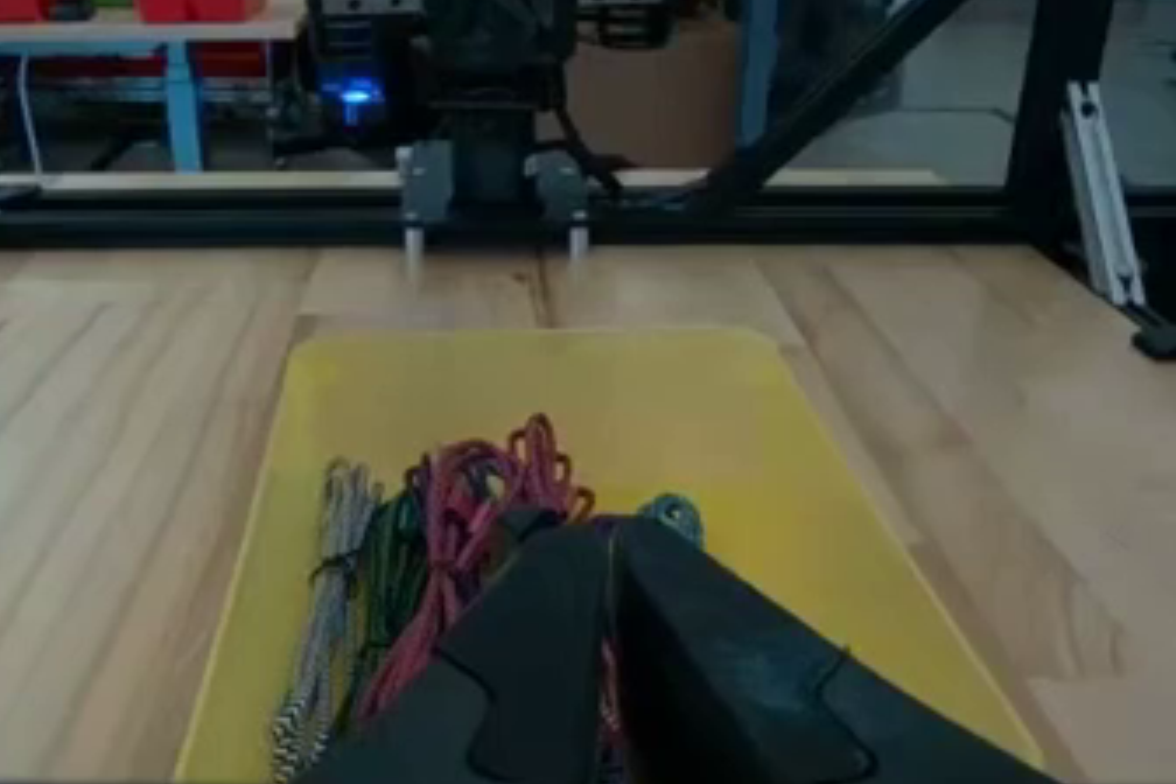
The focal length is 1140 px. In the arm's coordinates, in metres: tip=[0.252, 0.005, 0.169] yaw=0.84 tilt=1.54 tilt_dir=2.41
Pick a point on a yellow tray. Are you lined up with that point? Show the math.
Yellow tray: pixel (677, 411)
Spot straight below the gripper: below the picture
Gap right in the picture ≈ 0.051 m
Gap up in the picture ≈ 0.329 m
Picture right, in the arm's axes = (cos(yaw), sin(yaw)) = (cos(0.84), sin(0.84)) = (0.667, 0.745)
Picture up, in the arm's axes = (-sin(yaw), cos(yaw)) = (-0.745, 0.667)
Move = gap right * picture right + gap up * picture up = 0.051 * (0.667, 0.745) + 0.329 * (-0.745, 0.667) = (-0.211, 0.257) m
Goal = tip + move = (0.252, 0.005) + (-0.211, 0.257) = (0.041, 0.262) m
Distance to move = sqrt((-0.211)^2 + 0.257^2) = 0.333 m
Lined up (within 0.02 m)? 0.333 >= 0.02, so no
